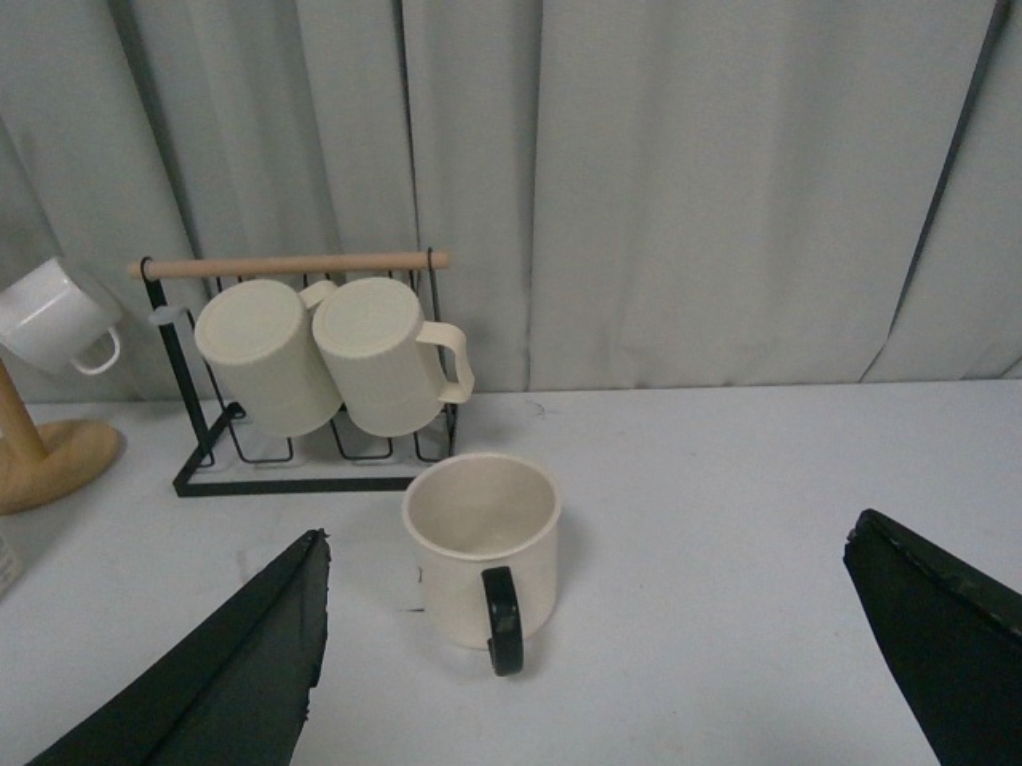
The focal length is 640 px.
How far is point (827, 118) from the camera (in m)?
0.488
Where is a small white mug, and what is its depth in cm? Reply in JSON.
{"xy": [374, 335], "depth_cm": 42.5}
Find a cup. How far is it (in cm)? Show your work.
Position in the image: (481, 514)
Edges: (482, 454), (482, 648)
Span in the image = 648 − 454 = 194 px
Physical span ≈ 11.9 cm
Distance from the camera = focal length × physical span / span in the image = 640 × 11.9 / 194 = 39.3 cm
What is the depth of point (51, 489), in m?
0.519
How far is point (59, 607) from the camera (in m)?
0.429
